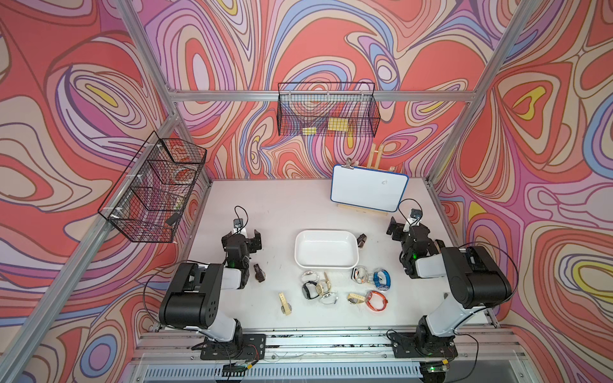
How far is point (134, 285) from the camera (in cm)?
76.5
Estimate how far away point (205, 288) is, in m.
0.475
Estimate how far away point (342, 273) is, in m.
0.907
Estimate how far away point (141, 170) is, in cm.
73.5
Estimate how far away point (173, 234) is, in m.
0.665
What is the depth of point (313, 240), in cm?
99.0
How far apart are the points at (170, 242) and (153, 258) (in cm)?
23.7
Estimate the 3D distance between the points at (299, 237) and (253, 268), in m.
0.214
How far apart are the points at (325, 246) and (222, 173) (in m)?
0.680
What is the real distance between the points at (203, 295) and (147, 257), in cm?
50.3
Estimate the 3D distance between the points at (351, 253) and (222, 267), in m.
0.571
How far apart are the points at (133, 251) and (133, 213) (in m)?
0.138
